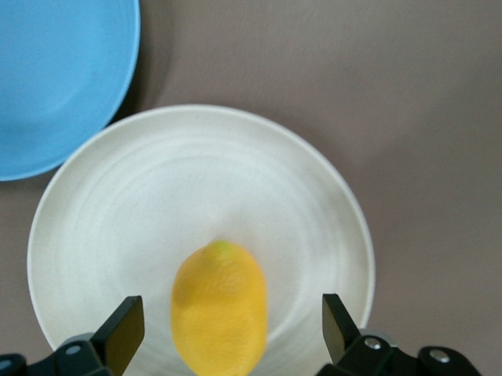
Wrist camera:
### If this photo were rotated 90 degrees clockwise, would the blue plate @ (68, 51) end up nearer the top or bottom? Return JSON.
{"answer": "top"}

### Which side of the frame should the arm head for if it wants to touch the blue plate @ (68, 51): left or right? Return JSON.
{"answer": "left"}

